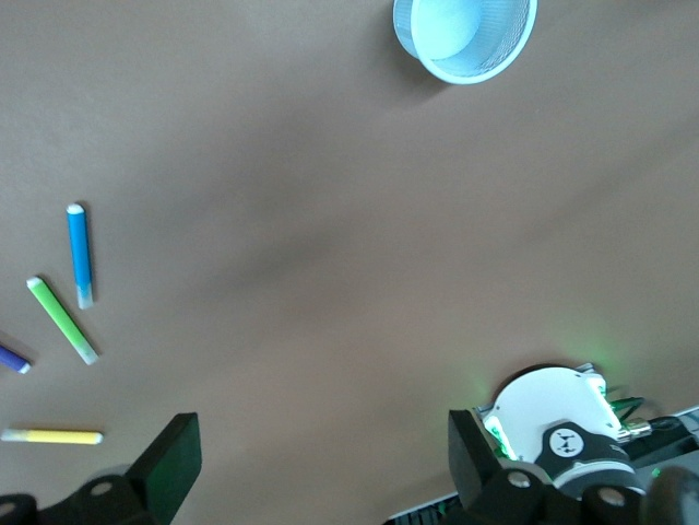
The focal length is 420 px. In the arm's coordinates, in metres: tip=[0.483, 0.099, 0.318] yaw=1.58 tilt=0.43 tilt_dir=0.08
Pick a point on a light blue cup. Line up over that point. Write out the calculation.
Light blue cup: at (464, 41)
Going straight down, the gripper lands at: (328, 162)
Gap right in the image ≈ 0.128 m
Gap up in the image ≈ 0.112 m
Image right, in the arm's axes = (cos(yaw), sin(yaw)) = (cos(1.58), sin(1.58)) = (-0.009, 1.000)
Image up, in the arm's axes = (-sin(yaw), cos(yaw)) = (-1.000, -0.009)
Move = gap right × image right + gap up × image up = 0.128 × (-0.009, 1.000) + 0.112 × (-1.000, -0.009) = (-0.113, 0.127) m
Target = tip + move = (0.483, 0.099) + (-0.113, 0.127) = (0.370, 0.226) m
Distance to move = √((-0.113)² + 0.127²) = 0.170 m
Lined up before moving (within 0.02 m)? 0.170 ≥ 0.02, so no
